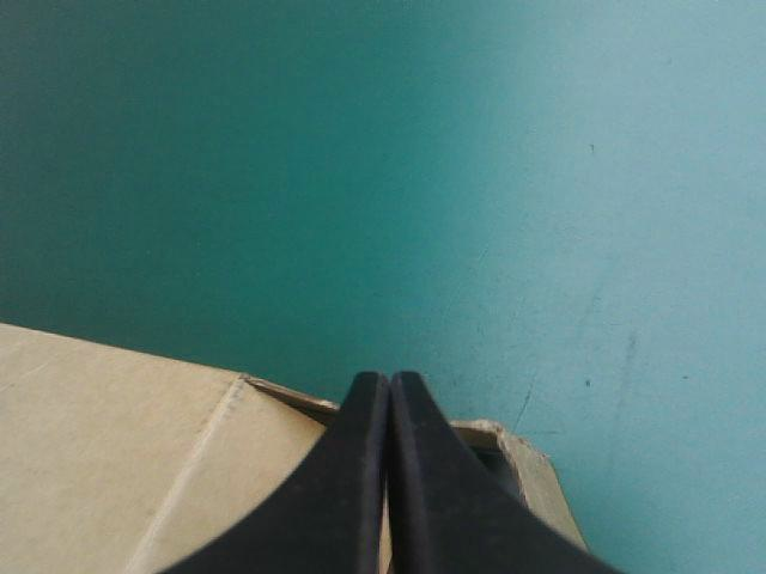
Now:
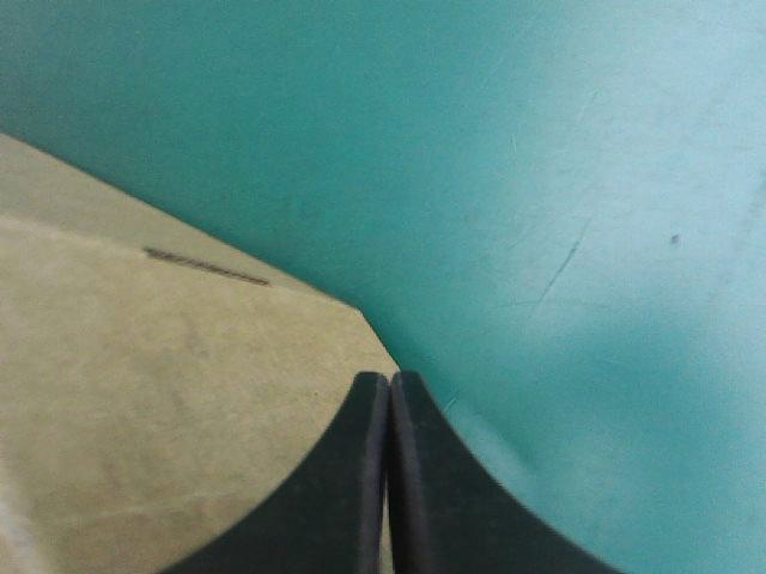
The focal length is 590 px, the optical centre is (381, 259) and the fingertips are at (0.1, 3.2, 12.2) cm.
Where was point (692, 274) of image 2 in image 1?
[602, 404]
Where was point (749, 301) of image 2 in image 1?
[638, 419]
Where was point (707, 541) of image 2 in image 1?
out of view
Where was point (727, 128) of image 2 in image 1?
[603, 313]
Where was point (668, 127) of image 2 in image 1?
[570, 314]
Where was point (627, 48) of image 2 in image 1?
[537, 270]
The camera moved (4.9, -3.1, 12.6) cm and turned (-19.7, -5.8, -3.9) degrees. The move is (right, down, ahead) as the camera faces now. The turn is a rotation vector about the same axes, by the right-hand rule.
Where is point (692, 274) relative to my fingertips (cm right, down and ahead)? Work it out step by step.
Match in image 1: (602, 404)
Lens distortion: small
With the camera's turn undone = (602, 404) rotated by (19.7, 5.8, 3.9) degrees = (662, 217)
Parallax in y = 217 − 274 = -57 px
Pixels from centre = 217 − 259 = -42 px
Depth = (focal length × move down − pixels from centre × move ahead) ÷ parallax = (590 × (-3.1) − (-42) × 12.6) ÷ (-57) = (-1829 − (-529.2)) ÷ (-57) = -1299.8 ÷ (-57) = 22.8 cm
Right of the camera = (x − centre x) × depth ÷ focal length = (692 − 381) × 22.8 ÷ 590 = 12.0 cm
Down from the camera = (y − centre y) × depth ÷ focal length = (274 − 259) × 22.8 ÷ 590 = 0.6 cm
From the fingertips = (right, down, depth) − fingertips = (12.0, 0.6, 22.8) − (0.1, 3.2, 12.2) = (11.9, -2.6, 10.6) cm
If I closed now, would that point be between the fingertips? no
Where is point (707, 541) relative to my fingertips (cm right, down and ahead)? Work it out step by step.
Match in image 1: out of view, so can't triangulate
Depth ≈ 21.2 cm
Right of the camera ≈ 11.6 cm
Down from the camera ≈ 10.0 cm
From the fingertips = (right, down, depth) − fingertips = (11.6, 10.0, 21.2) − (0.1, 3.2, 12.2) = (11.5, 6.8, 9.0) cm
If I closed now, would that point be between the fingertips? no
